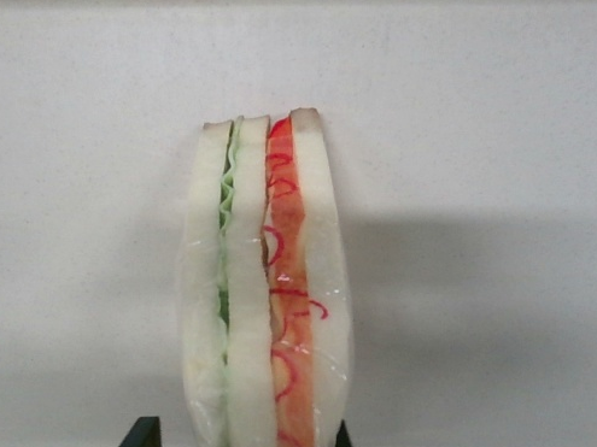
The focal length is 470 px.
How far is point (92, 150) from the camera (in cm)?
19.2
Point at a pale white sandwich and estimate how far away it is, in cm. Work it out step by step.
Location: (265, 331)
Edges: (183, 342), (352, 337)
Span in pixels = √((352 - 183)² + (342 - 337)²) = 169 px
True span ≈ 4.8 cm
Distance from the camera = focal length · true span / span in pixels = 470 · 4.8 / 169 = 13.3 cm
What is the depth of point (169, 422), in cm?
22.9
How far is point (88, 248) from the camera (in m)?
0.204
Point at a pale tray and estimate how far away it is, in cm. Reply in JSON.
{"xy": [518, 174], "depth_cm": 19.1}
